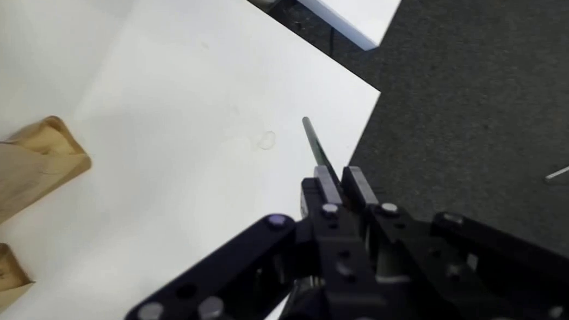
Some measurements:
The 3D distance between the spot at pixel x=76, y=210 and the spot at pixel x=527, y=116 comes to 72 in.
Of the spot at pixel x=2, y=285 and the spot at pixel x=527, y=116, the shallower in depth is the spot at pixel x=2, y=285.
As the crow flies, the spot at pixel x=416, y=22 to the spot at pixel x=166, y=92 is 51 in.
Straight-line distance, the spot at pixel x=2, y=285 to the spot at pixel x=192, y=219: 6 in.
